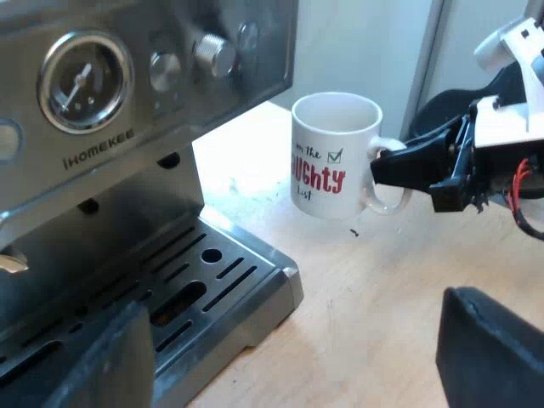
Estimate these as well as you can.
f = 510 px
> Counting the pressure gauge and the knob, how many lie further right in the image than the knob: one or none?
none
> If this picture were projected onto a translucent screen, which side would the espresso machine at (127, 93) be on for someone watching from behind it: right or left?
right
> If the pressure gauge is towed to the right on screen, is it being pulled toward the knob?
yes
